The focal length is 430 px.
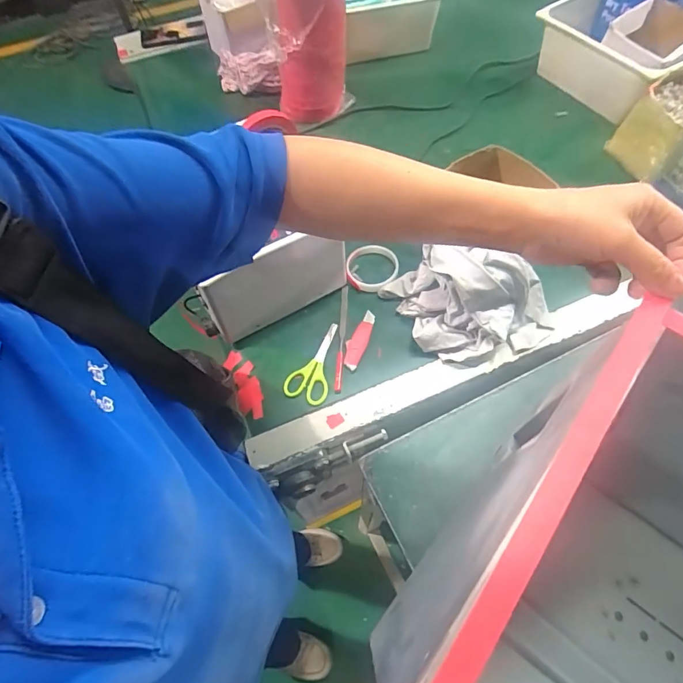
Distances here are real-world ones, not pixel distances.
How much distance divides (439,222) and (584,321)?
43.8cm

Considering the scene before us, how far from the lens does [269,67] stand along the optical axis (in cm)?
89.1

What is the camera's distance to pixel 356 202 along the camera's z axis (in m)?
0.307

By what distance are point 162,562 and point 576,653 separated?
0.452 m

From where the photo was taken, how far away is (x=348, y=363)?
619 millimetres

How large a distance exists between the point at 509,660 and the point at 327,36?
0.960 m

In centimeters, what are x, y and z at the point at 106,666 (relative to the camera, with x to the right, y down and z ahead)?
(-11.0, 15.3, 20.3)

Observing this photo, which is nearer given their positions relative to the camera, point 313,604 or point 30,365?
point 30,365

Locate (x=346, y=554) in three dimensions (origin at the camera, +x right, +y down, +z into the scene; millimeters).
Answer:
(13, 570, 1162)

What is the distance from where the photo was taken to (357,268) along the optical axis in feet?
2.329

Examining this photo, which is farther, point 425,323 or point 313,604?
point 313,604

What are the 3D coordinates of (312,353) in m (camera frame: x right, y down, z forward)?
(-0.042, 0.017, 0.630)

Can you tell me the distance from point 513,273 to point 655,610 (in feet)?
1.371

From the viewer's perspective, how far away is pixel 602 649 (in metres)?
0.454

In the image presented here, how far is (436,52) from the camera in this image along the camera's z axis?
1031mm

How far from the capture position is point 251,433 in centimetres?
58.5

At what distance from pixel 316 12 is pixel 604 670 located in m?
1.015

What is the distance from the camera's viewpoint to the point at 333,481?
730mm

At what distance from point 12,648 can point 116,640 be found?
0.041 metres

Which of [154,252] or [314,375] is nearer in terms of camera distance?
[154,252]

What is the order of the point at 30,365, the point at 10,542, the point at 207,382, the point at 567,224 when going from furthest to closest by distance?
the point at 207,382
the point at 567,224
the point at 30,365
the point at 10,542

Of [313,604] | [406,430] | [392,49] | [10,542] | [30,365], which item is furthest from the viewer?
[313,604]

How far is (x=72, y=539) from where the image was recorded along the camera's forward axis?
20.0cm
